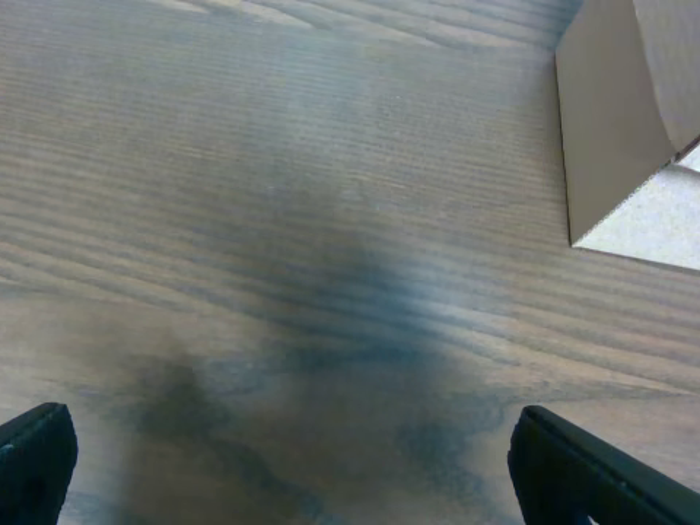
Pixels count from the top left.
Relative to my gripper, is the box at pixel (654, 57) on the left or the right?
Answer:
right
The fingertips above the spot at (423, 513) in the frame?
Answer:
Yes.
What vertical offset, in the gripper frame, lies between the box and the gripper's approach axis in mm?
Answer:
Shift 64 millimeters up to line up.
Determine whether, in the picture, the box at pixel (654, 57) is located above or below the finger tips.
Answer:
The box at pixel (654, 57) appears above the finger tips in the picture.
